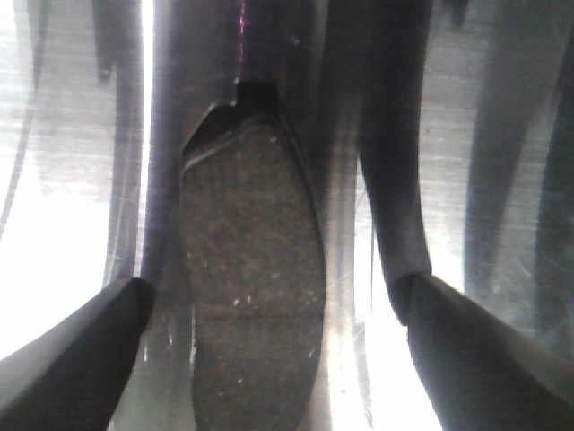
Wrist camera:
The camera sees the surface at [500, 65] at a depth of 11 centimetres.
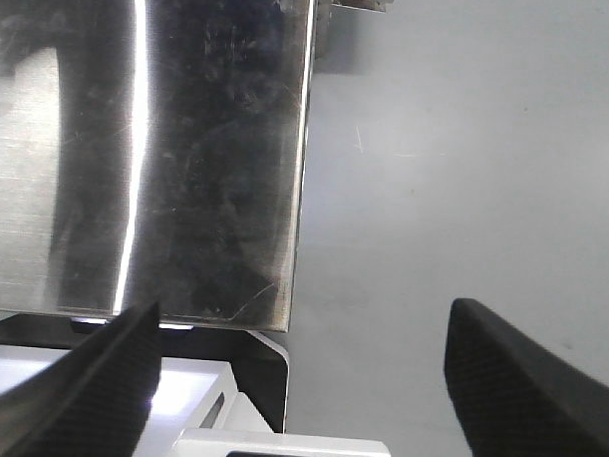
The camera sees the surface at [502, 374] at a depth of 9 centimetres.
